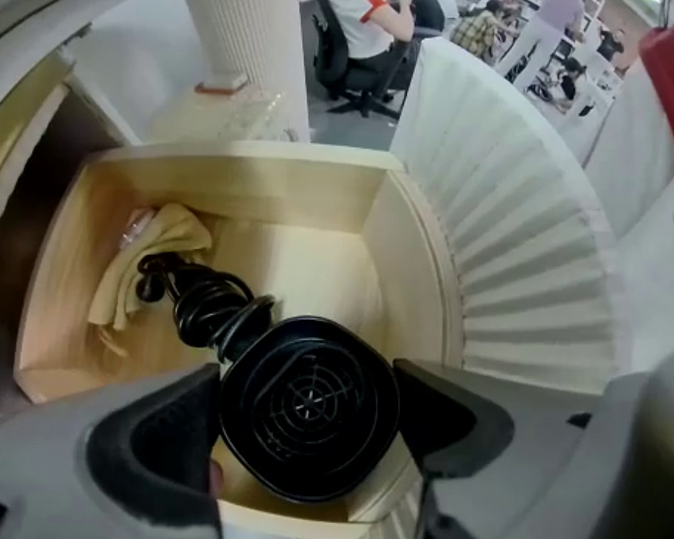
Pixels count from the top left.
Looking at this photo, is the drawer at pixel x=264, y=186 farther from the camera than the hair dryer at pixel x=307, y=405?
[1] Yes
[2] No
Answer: [1] Yes
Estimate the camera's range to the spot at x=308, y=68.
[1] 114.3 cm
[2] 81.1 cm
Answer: [1] 114.3 cm
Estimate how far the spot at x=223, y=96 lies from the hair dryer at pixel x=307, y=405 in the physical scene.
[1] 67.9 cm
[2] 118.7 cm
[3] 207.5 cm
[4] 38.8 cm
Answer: [1] 67.9 cm
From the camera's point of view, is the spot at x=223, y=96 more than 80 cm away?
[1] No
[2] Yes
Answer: [1] No
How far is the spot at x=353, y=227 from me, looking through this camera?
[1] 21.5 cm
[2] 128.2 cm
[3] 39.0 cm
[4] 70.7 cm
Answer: [1] 21.5 cm
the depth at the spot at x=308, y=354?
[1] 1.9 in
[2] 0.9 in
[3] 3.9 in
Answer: [3] 3.9 in
